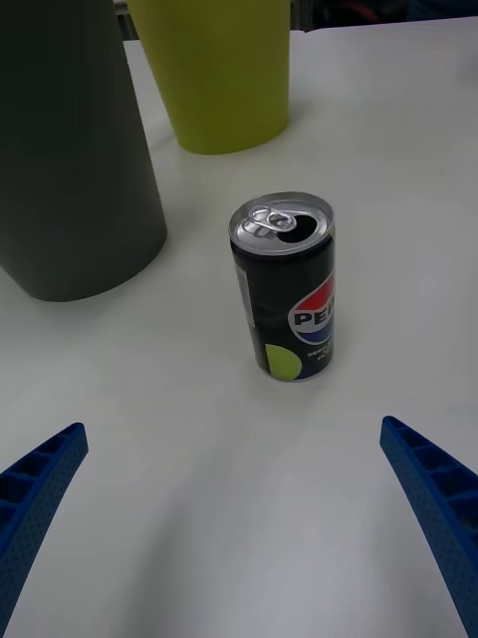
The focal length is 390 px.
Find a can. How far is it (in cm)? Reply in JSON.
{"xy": [284, 257], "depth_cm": 17.8}
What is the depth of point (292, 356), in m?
0.229
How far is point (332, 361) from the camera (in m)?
0.254
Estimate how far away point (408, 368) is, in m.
0.241
